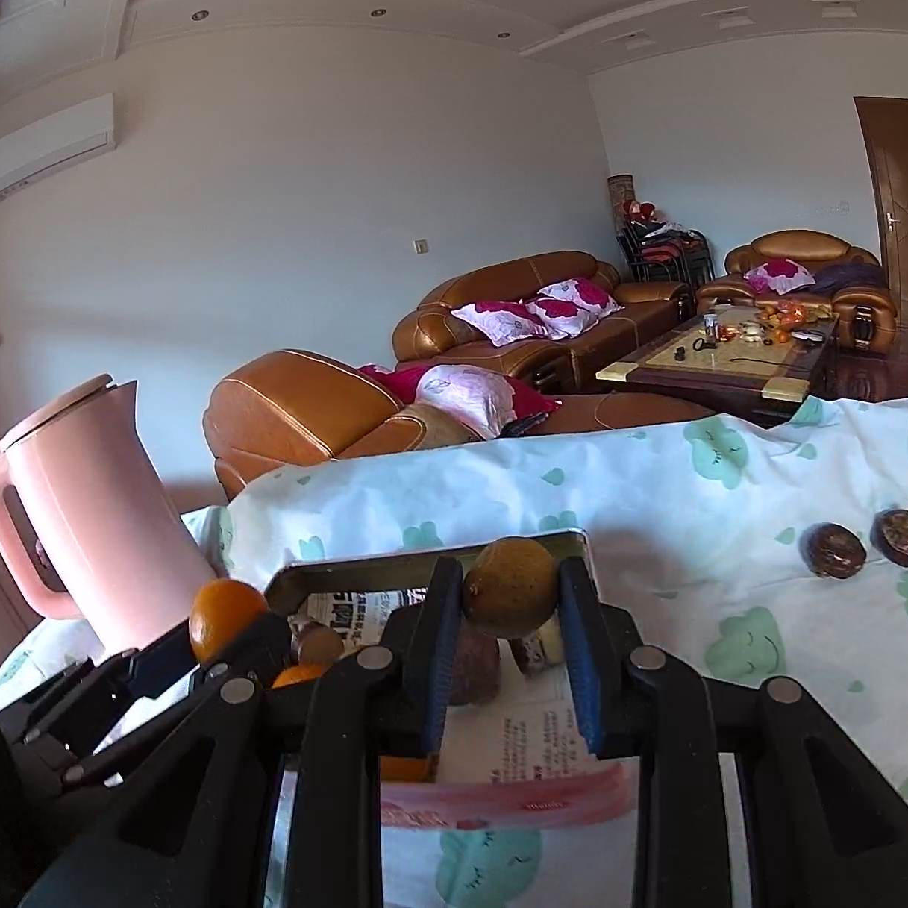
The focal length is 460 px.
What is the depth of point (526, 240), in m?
3.298
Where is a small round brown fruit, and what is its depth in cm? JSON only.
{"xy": [509, 586], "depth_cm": 11.5}
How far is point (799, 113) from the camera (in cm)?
252.5
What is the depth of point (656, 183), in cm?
376.3
